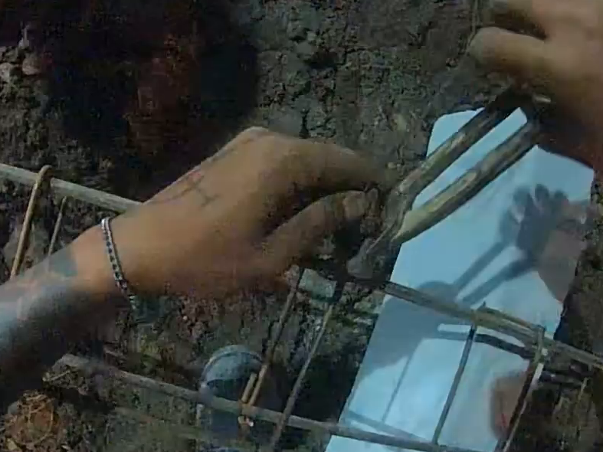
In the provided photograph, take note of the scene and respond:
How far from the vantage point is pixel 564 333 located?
67.0 centimetres

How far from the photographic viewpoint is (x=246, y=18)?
527 mm

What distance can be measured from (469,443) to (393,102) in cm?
40.2

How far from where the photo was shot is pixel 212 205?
19.8 cm

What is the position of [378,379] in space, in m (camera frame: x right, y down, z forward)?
(0.097, 0.180, 0.542)

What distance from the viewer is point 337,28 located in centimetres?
54.9

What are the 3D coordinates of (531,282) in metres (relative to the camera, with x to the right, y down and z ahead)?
(0.223, 0.048, 0.414)

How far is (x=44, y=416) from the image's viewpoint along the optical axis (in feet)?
1.63

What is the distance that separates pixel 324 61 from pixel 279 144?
1.237 feet

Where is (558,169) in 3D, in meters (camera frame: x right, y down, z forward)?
(0.260, -0.062, 0.423)

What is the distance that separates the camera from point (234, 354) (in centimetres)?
48.9

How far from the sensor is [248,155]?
0.21m

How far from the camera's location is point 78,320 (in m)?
0.52

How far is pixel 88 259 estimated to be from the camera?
0.20 meters
